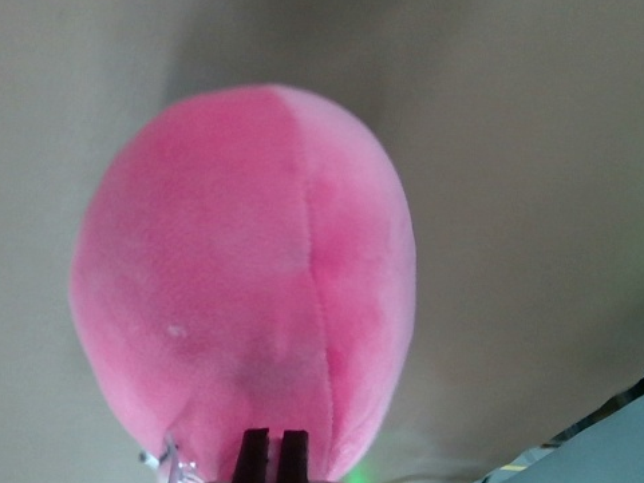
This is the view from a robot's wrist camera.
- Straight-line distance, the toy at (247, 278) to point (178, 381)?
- 4.4 cm
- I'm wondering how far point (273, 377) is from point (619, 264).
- 57.4 cm
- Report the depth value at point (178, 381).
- 17.8 cm
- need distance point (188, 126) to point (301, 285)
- 8.4 cm
